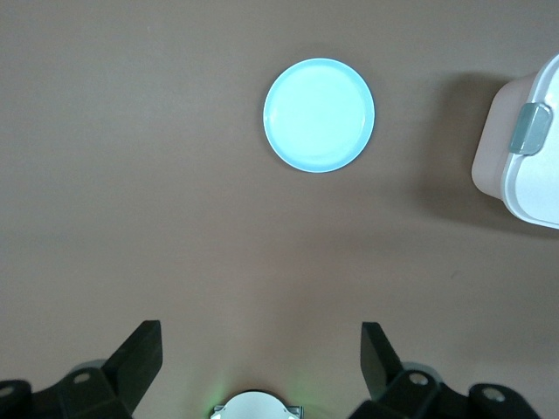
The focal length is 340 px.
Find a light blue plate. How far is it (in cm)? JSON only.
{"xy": [319, 106], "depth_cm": 57.5}
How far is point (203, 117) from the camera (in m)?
0.586
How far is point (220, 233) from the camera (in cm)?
63.3
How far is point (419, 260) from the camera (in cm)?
64.1
